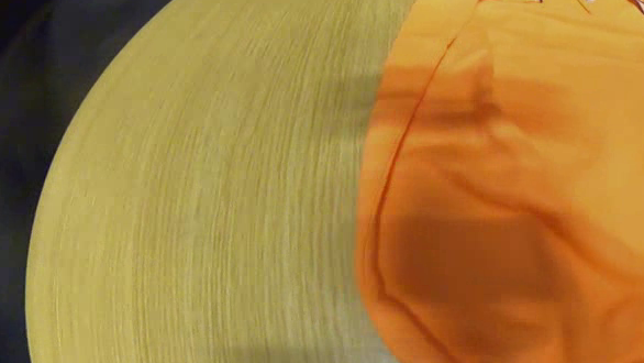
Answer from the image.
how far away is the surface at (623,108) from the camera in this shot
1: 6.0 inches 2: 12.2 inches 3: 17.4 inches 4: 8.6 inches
1
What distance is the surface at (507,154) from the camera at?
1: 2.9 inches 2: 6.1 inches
2
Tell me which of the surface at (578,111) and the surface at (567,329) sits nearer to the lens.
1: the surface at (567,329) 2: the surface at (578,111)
1
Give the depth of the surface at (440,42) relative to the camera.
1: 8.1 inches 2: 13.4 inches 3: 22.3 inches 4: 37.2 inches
1
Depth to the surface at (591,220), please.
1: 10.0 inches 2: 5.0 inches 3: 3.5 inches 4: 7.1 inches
2
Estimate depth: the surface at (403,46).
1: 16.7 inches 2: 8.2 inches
2
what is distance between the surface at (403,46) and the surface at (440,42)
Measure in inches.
0.9 inches
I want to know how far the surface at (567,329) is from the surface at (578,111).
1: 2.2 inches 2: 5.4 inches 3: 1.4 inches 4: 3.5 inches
2
